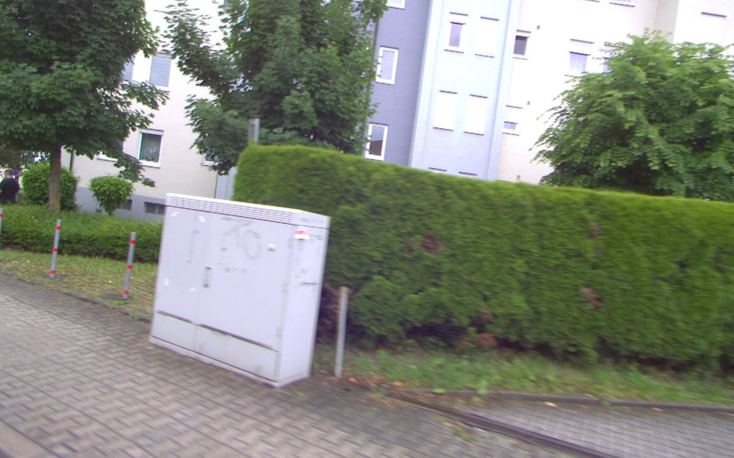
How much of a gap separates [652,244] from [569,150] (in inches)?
309

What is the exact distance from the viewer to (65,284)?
7.12 metres

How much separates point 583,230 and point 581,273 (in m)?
0.42

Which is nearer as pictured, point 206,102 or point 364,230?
point 364,230

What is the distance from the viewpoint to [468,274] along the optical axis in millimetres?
4893

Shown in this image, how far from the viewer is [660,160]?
431 inches

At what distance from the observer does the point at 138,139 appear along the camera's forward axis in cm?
1750

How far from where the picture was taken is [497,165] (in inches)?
701

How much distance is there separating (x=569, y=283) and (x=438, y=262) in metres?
1.45

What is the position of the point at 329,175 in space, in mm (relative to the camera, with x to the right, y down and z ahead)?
(-379, -508, 4727)

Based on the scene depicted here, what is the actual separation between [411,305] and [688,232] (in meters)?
3.04

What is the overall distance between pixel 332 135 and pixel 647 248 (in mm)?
7168

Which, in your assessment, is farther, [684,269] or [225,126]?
[225,126]

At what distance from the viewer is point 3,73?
9330 millimetres

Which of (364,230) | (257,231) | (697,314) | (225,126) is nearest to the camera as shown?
(257,231)

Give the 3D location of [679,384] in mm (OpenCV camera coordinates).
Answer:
(3464, 1666, 5488)

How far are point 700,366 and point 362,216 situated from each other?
4155mm

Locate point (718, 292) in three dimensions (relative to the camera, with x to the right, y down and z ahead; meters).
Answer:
(3.72, 0.65, 5.28)

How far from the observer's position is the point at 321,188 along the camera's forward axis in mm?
4724

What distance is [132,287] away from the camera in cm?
746

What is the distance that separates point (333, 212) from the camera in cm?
473

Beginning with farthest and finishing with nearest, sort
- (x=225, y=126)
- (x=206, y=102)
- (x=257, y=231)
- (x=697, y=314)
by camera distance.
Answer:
(x=225, y=126) → (x=206, y=102) → (x=697, y=314) → (x=257, y=231)
